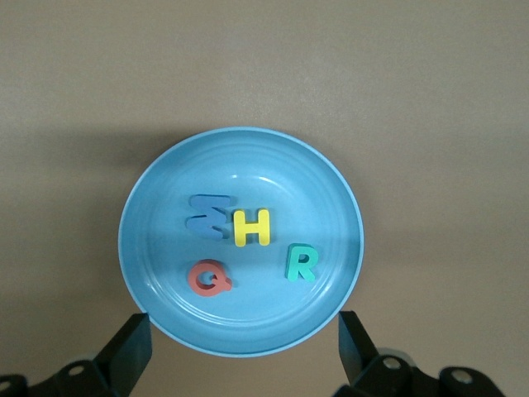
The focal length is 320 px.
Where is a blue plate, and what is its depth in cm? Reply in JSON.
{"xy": [158, 208], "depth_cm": 26.1}
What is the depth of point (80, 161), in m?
0.258
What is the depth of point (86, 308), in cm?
28.5
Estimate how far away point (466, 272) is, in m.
0.305
